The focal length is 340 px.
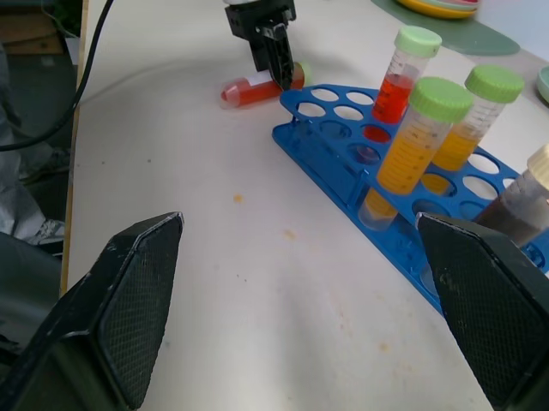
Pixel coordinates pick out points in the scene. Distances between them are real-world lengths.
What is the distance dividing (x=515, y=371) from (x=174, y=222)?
0.081 meters

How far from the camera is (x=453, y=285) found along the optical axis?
8.3 cm

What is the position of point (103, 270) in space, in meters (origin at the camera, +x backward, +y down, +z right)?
(-0.063, 0.013, -0.031)

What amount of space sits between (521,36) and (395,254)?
671mm

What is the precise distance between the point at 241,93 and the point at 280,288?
21.3cm

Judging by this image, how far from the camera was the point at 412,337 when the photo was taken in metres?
0.217

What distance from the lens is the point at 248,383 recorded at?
0.186 m

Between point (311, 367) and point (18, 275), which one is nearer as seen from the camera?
point (311, 367)

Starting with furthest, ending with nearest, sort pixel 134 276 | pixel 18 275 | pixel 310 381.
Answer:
1. pixel 18 275
2. pixel 310 381
3. pixel 134 276

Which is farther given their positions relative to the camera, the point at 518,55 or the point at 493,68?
the point at 518,55

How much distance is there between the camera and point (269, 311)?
21.7 centimetres

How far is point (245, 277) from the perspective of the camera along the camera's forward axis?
23.0 centimetres

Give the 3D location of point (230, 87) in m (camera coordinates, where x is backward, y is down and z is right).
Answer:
(-0.346, -0.118, -0.041)

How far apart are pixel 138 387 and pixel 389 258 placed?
0.221 metres

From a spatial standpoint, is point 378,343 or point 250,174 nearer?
point 378,343

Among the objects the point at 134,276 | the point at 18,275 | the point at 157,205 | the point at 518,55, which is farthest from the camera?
the point at 518,55

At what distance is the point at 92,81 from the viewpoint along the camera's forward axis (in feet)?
1.175

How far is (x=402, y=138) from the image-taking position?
8.65 inches

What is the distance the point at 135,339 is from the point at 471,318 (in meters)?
0.072

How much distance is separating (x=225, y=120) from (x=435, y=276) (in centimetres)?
28.9

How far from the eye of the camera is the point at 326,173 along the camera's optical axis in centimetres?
28.7

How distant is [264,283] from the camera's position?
22.9 cm

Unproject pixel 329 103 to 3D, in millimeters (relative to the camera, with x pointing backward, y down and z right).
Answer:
(-316, -94, 55)
